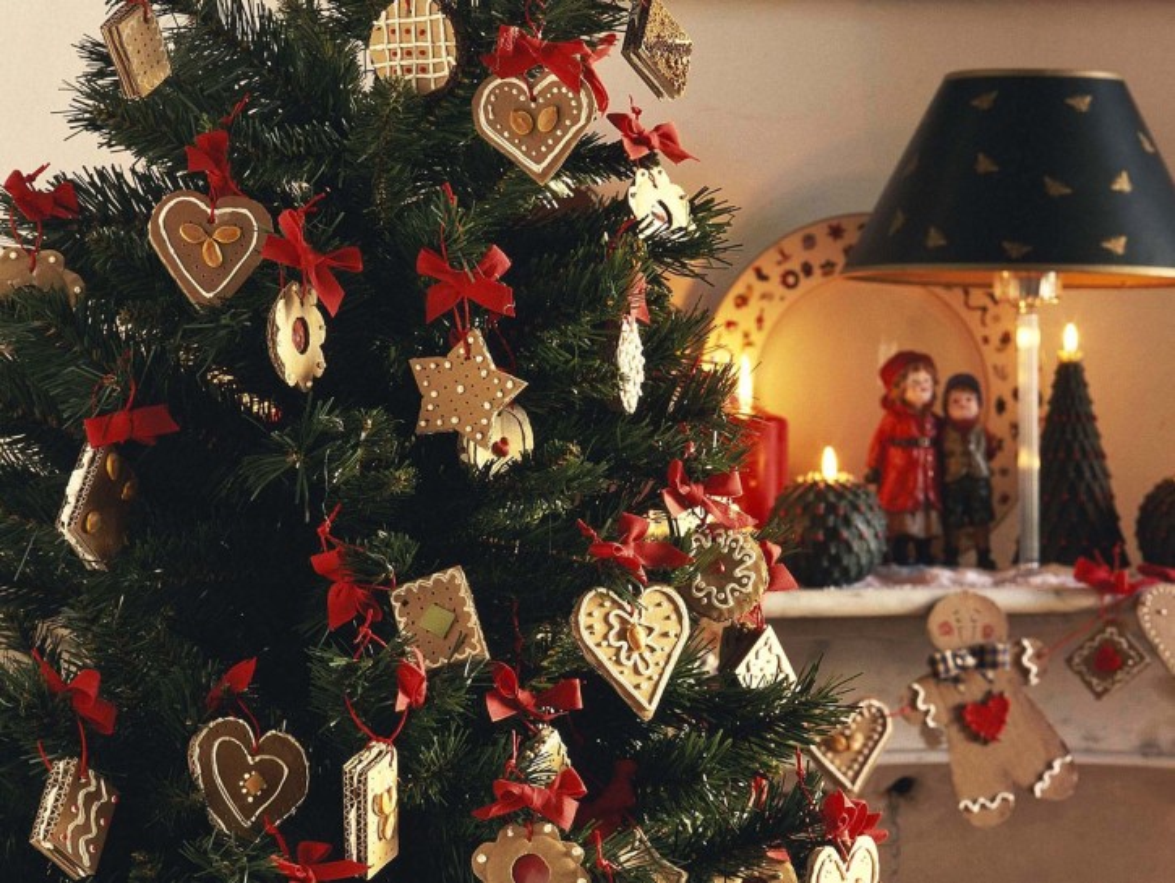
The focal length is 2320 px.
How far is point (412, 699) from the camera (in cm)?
126.7
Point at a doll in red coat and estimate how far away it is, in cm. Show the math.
Location: (908, 457)
Edges: (906, 350), (910, 563)
Apparent size = √((910 − 906)² + (563 − 350)²) = 213 px
Real size ≈ 20.0 cm
Distance = focal length × real size / apparent size = 2320 × 20.0 / 213 = 217.8 cm
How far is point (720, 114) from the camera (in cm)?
227.9
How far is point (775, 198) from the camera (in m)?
2.295
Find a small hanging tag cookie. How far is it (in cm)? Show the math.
Location: (371, 807)
Edges: (370, 878), (371, 742)
Apparent size = √((371 − 370)² + (878 − 742)²) = 136 px
Real size ≈ 7.3 cm
Distance = focal length × real size / apparent size = 2320 × 7.3 / 136 = 124.5 cm
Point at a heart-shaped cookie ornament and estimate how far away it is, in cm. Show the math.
Location: (632, 642)
Edges: (605, 588), (660, 700)
Apparent size = √((660 − 605)² + (700 − 588)²) = 125 px
Real size ≈ 7.1 cm
Distance = focal length × real size / apparent size = 2320 × 7.1 / 125 = 131.8 cm
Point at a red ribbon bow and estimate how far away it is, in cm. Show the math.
Location: (550, 59)
Edges: (495, 47), (598, 75)
Apparent size = √((598 − 495)² + (75 − 47)²) = 107 px
Real size ≈ 6.0 cm
Distance = focal length × real size / apparent size = 2320 × 6.0 / 107 = 130.1 cm
